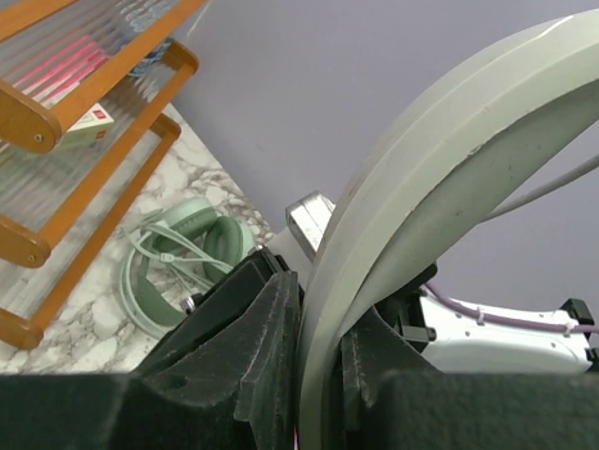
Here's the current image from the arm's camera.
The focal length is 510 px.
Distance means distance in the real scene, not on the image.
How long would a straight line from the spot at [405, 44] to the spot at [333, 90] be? 15.4 centimetres.
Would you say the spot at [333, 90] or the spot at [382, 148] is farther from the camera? The spot at [333, 90].
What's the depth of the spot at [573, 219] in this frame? 77.4 centimetres.
